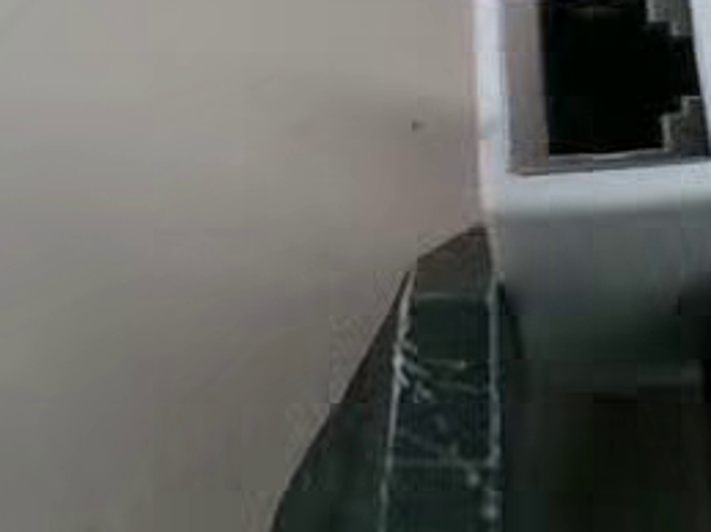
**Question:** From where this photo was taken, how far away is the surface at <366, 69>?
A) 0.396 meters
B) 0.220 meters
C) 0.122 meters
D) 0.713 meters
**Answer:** C) 0.122 meters

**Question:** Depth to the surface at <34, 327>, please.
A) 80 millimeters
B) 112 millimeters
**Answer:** B) 112 millimeters

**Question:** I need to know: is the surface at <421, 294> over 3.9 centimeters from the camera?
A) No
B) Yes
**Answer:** B) Yes

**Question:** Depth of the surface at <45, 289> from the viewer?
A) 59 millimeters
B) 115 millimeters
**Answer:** B) 115 millimeters

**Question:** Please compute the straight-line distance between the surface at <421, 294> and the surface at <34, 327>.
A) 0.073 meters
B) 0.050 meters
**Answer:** B) 0.050 meters

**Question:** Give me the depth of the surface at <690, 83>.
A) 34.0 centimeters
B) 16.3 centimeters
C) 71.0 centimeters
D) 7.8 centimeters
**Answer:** D) 7.8 centimeters

